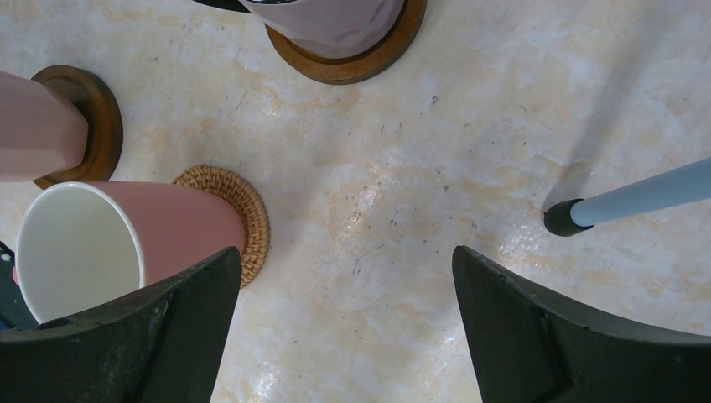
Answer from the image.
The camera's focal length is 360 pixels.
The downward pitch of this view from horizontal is 74 degrees.
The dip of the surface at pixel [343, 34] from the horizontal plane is 88 degrees.
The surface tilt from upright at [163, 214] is 7 degrees.
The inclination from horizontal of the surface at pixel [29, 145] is 87 degrees.
